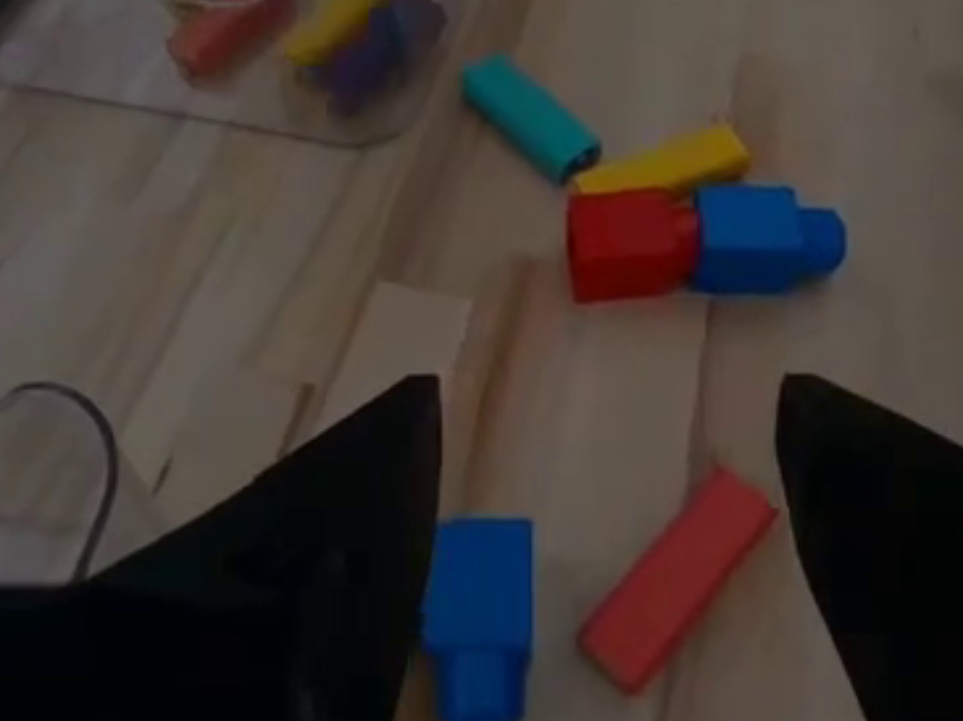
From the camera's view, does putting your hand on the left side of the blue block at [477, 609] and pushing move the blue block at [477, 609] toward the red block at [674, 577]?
Yes.
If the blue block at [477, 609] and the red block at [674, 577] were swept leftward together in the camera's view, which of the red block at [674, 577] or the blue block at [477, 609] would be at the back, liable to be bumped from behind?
The red block.
